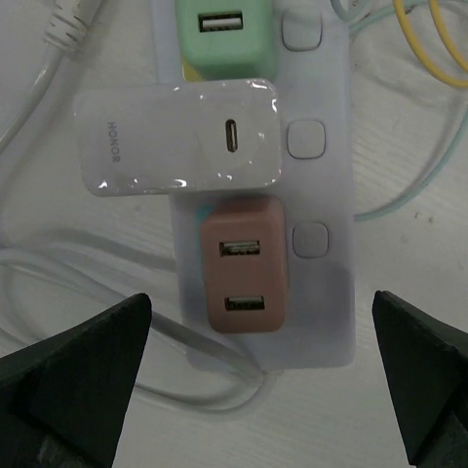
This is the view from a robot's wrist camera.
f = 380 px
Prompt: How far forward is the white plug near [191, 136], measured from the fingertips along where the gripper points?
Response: approximately 0.7 centimetres

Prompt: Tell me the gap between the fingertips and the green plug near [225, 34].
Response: approximately 9.2 centimetres

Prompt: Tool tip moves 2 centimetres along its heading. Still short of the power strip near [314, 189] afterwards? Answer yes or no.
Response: yes

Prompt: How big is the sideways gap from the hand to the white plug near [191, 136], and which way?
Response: left 1.6 centimetres

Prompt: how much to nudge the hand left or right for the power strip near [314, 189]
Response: right 2.1 centimetres

